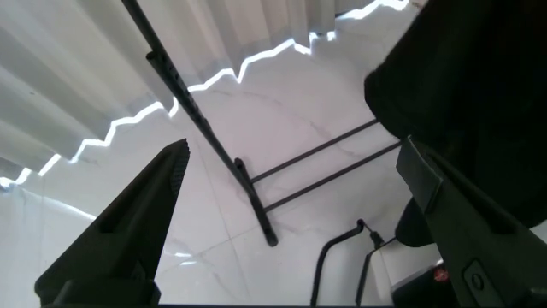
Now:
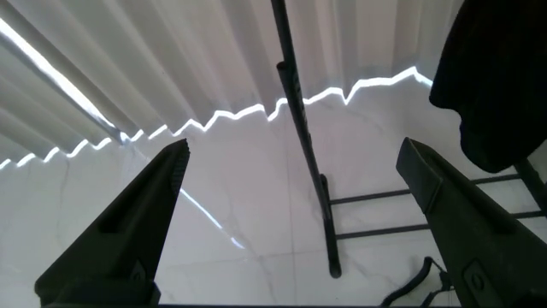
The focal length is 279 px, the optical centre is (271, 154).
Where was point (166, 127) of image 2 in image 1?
[59, 155]
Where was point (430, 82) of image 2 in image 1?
[308, 51]
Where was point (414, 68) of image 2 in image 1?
[291, 38]
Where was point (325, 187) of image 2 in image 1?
[242, 170]
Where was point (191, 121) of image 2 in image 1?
[86, 140]
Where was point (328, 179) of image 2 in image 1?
[244, 160]
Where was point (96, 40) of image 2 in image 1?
out of view
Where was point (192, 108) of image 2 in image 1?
[85, 124]
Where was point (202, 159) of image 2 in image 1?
[111, 179]
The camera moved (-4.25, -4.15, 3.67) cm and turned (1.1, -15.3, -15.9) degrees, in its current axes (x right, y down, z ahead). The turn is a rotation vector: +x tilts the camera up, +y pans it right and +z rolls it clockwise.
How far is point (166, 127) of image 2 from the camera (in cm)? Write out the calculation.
Same point in image 1: (59, 155)
Lens distortion: small
Without the rotation = (59, 155) rotated by (-1.1, 15.3, 15.9) degrees = (164, 119)
Shift in y = 119 − 127 = -8 px, too small to triangulate
Depth ≈ 156.0 cm
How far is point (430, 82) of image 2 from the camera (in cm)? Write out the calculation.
Same point in image 1: (308, 51)
Lens distortion: small
Without the rotation = (308, 51) rotated by (-1.1, 15.3, 15.9) degrees = (417, 74)
Shift in x = 417 − 430 = -13 px
Pixels from centre = 417 − 271 = 146 px
Depth = (focal length × move right − pixels from centre × move ahead) ÷ shift = (279 × (-4.25) − 146 × 3.67) ÷ (-13) = (-1185.75 − 535.82) ÷ (-13) = -1721.57 ÷ (-13) = 132.4 cm
